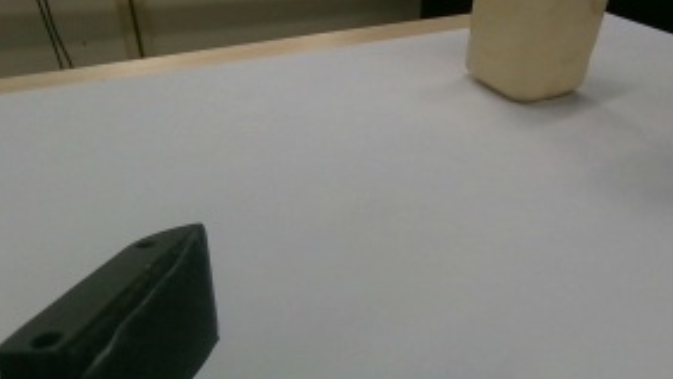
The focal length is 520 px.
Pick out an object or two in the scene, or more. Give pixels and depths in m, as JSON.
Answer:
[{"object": "cup", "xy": [540, 13], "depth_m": 0.355}]

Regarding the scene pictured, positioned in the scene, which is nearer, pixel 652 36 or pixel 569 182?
pixel 569 182

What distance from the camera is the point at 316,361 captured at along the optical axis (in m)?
0.195

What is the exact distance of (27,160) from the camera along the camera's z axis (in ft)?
1.026

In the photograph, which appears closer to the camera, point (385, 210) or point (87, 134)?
point (385, 210)

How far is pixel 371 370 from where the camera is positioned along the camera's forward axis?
19.1cm

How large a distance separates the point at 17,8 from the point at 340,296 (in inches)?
53.94

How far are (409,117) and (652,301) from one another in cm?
20.4

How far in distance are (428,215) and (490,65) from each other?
0.188 meters

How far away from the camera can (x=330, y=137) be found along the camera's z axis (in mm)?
344

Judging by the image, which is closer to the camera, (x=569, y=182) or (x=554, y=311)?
(x=554, y=311)

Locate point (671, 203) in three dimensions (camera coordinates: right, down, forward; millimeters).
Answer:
(199, 8, 285)

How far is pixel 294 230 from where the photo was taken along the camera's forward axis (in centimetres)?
26.2

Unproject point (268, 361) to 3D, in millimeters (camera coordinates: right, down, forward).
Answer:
(-25, 64, 196)

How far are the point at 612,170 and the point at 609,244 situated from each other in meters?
0.083

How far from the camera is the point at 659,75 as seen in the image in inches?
18.31

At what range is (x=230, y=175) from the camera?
0.996ft

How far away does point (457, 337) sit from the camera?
0.204 m
